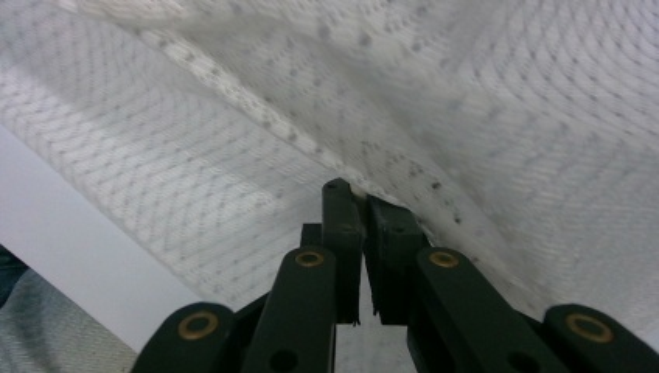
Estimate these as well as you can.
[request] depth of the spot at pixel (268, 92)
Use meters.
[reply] 0.113
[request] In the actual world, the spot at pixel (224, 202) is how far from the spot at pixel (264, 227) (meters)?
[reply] 0.017
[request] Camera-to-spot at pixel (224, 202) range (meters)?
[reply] 0.118
